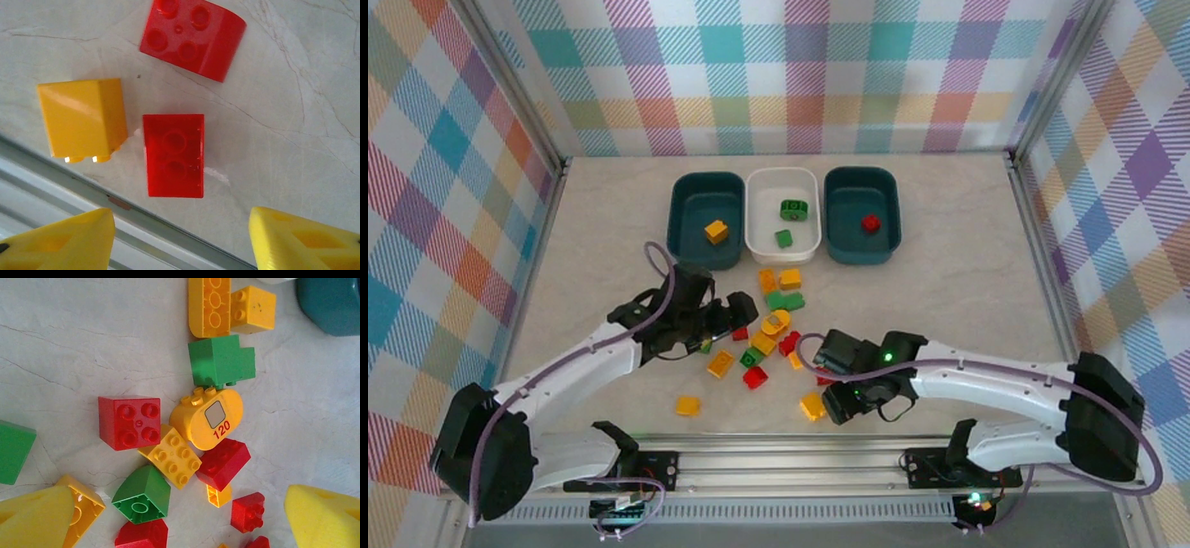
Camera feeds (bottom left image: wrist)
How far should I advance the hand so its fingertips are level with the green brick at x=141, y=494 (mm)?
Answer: About 48 millimeters
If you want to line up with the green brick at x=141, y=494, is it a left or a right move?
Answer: Left
